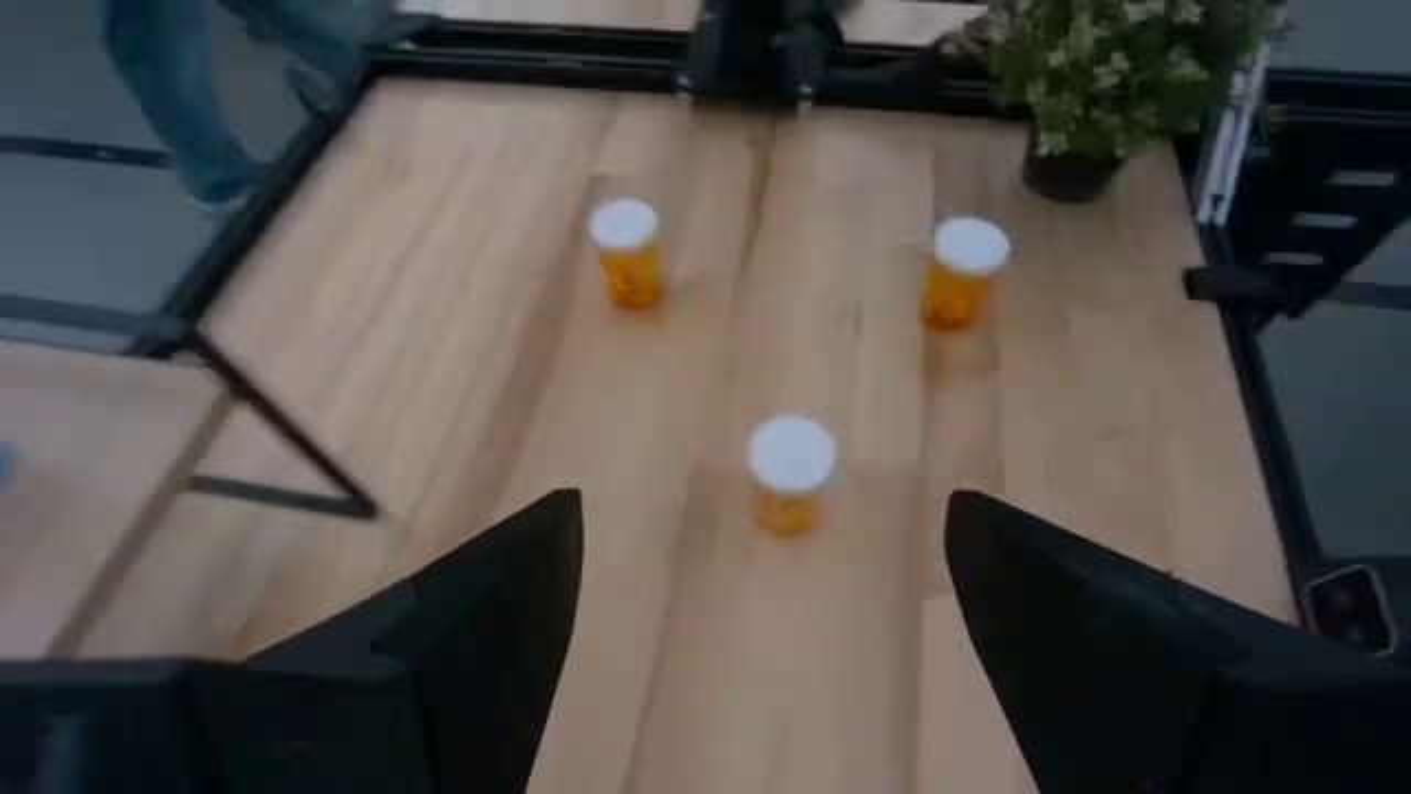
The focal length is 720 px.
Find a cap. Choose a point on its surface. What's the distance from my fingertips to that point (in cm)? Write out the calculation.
Where the fingertips would meet: at (776, 528), depth ≈ 11.0 cm
Cap: at (790, 442), depth ≈ 37.4 cm
Ahead = object depth - fingertip depth = 37.4 - 11.0 = 26.4 cm
Right of the fingertips ≈ 3.2 cm
Down from the fingertips ≈ 0.1 cm
Total distance = √(ahead² + right² + down²) = √(26.4² + 3.2² + 0.1²) = 26.6 cm
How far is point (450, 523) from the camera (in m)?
0.428
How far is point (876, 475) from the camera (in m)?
0.436
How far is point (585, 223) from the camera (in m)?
0.571
